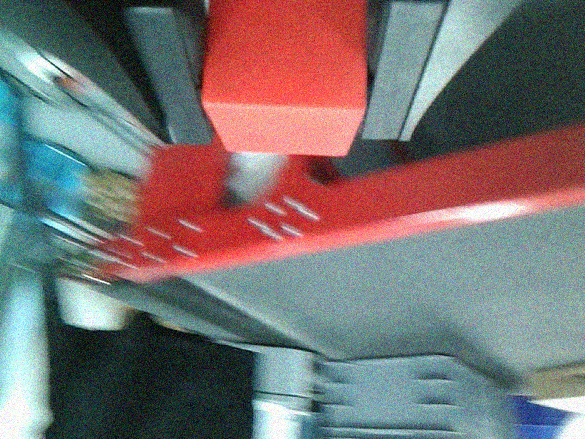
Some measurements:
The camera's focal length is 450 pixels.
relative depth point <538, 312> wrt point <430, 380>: -28.7 cm
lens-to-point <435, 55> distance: 7.9 cm
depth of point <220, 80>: 9.0 cm
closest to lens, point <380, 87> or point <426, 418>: point <380, 87>
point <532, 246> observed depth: 70.0 cm
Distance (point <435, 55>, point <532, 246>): 71.2 cm
